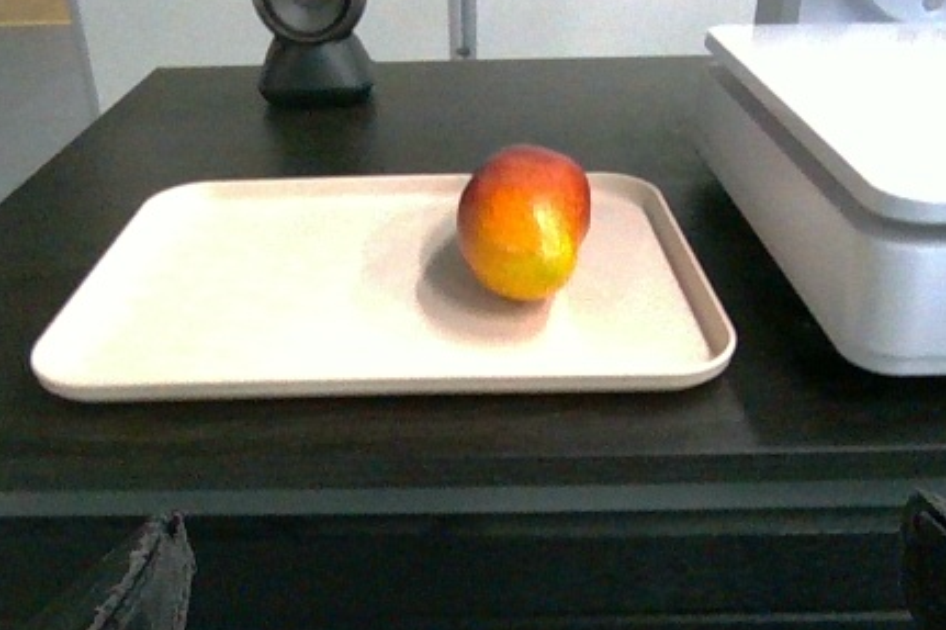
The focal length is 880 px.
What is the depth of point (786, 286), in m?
0.430
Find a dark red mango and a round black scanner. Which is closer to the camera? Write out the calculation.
Dark red mango: at (523, 220), depth ≈ 39.6 cm
Round black scanner: at (312, 16), depth ≈ 70.7 cm
Compare the depths: 39.6 < 70.7
Answer: dark red mango
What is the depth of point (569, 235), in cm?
40.2
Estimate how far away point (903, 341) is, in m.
0.329
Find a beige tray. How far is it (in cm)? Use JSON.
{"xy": [266, 295], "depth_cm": 44.1}
